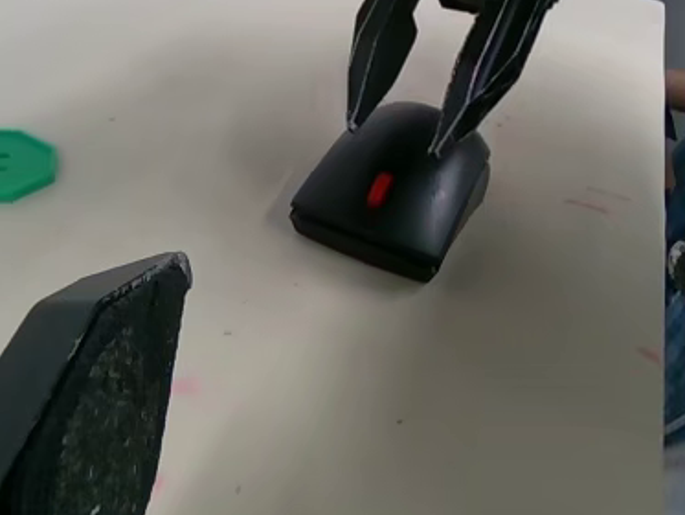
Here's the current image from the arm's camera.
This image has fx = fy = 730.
### Is point column 6, row 387 or point column 652, row 236 the nearer one?
point column 6, row 387

